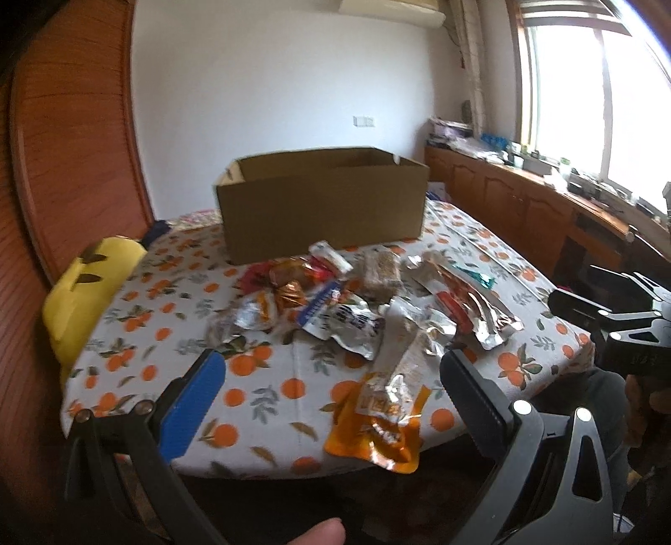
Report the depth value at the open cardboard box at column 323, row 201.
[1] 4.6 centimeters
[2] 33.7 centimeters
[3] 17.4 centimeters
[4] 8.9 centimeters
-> 2
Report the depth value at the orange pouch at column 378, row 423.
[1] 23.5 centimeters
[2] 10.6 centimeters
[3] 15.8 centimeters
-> 3
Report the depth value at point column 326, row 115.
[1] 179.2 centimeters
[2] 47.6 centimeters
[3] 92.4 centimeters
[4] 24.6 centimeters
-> 1
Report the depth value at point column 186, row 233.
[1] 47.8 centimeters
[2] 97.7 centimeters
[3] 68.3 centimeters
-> 1
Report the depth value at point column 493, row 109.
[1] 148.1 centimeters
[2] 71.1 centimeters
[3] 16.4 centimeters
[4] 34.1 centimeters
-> 1
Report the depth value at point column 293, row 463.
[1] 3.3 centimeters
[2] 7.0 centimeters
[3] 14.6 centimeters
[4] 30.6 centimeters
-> 3
